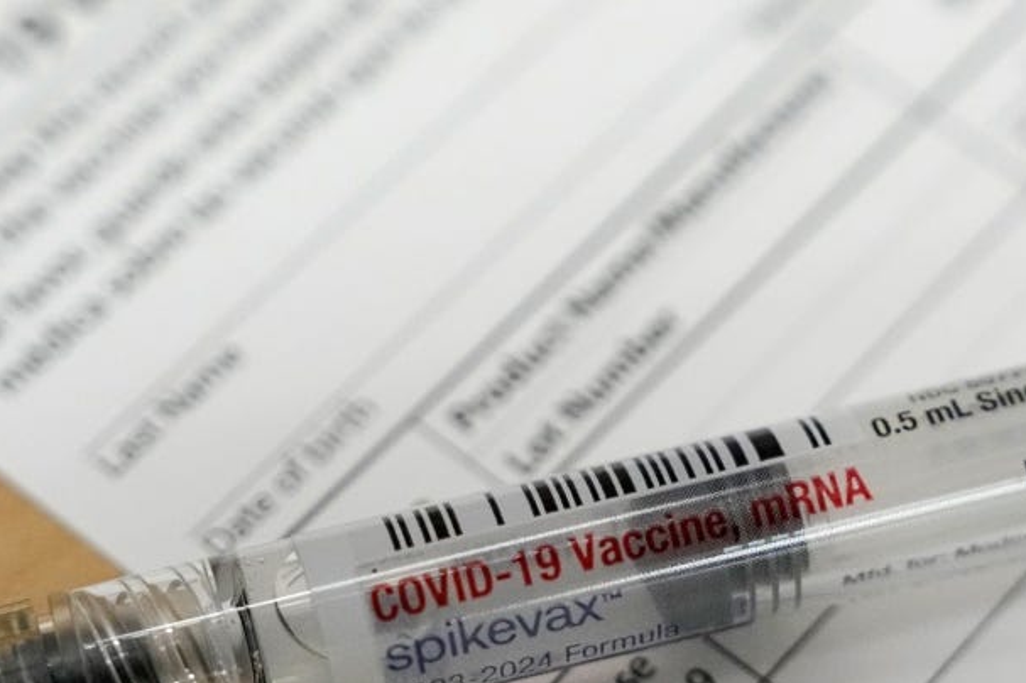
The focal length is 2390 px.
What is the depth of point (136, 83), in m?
0.137
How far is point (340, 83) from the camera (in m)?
0.137
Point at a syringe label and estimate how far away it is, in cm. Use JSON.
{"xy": [724, 526], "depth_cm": 11.7}
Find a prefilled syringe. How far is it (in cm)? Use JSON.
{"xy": [621, 550], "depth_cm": 11.6}
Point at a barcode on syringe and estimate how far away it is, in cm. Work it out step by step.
Pixel: (602, 482)
Endpoints: (387, 535), (825, 428)
Size in pixels = sqrt((825 - 387)^2 + (535 - 428)^2) = 451 px
True size ≈ 2.2 cm
Distance = focal length * true size / size in pixels = 2390 * 2.2 / 451 = 11.7 cm
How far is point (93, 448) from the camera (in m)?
0.126
